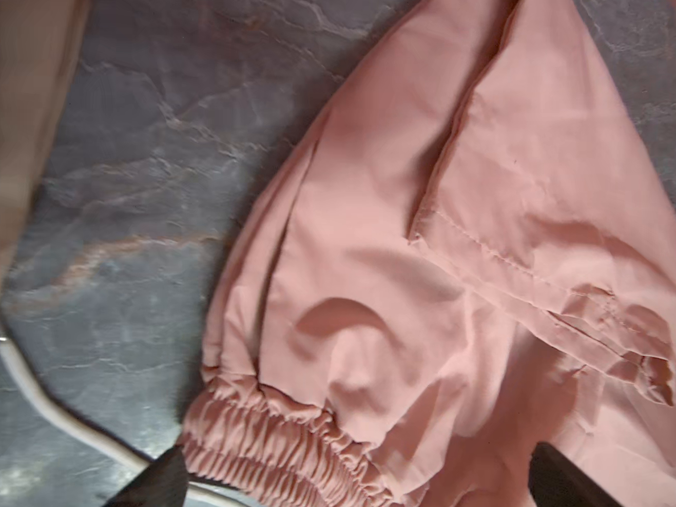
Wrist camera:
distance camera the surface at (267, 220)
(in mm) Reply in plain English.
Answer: The camera is separated from the surface at (267, 220) by 158 millimeters.
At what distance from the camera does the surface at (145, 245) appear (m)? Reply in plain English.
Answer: The camera is separated from the surface at (145, 245) by 0.150 meters.
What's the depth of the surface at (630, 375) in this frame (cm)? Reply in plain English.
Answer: From where the picture was taken, the surface at (630, 375) is about 24.7 centimeters away.
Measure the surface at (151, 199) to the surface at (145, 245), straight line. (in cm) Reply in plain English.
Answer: The distance separating the surface at (151, 199) and the surface at (145, 245) is roughly 1.8 centimeters.
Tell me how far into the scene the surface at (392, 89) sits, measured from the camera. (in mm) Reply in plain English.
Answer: Relative to the camera, the surface at (392, 89) sits at a depth of 170 millimeters.
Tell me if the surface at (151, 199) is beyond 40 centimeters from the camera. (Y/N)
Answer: N
